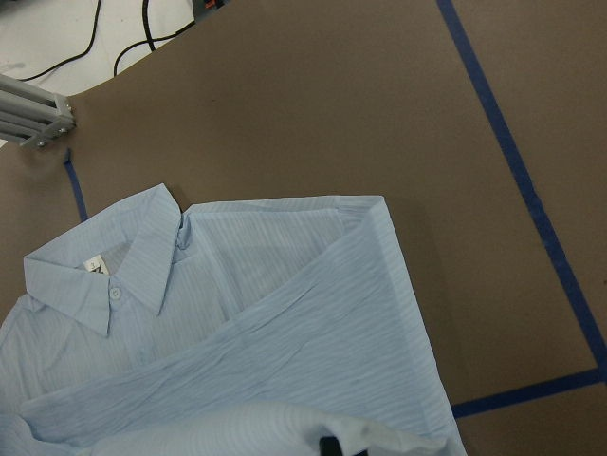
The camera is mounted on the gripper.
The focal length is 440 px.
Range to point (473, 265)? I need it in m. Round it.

About 0.33 m.

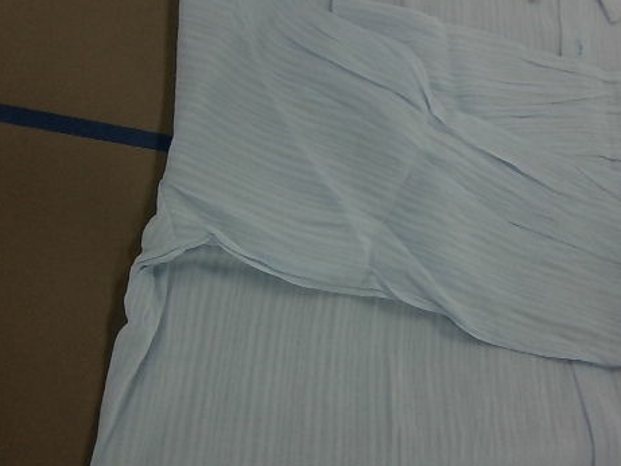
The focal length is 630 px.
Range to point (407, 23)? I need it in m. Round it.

About 0.40 m.

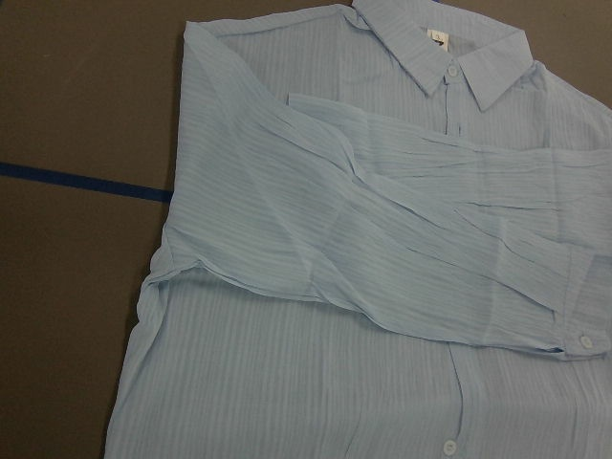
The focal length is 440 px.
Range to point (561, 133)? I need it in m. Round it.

About 0.50 m.

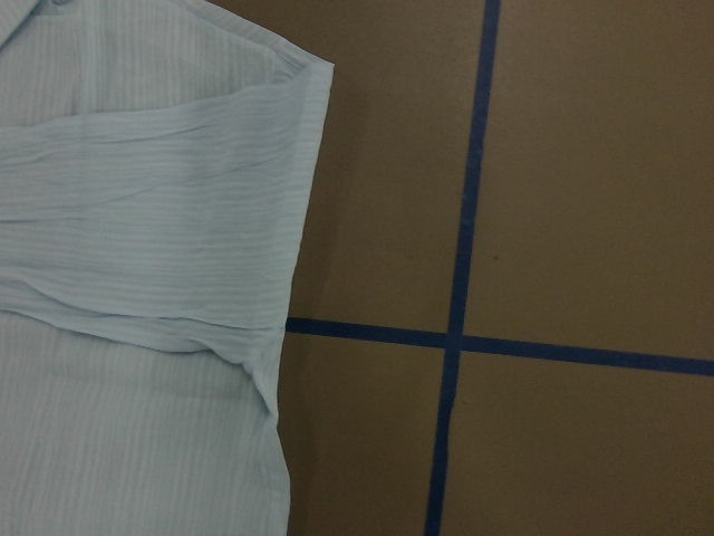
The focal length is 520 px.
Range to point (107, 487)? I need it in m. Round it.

About 0.33 m.

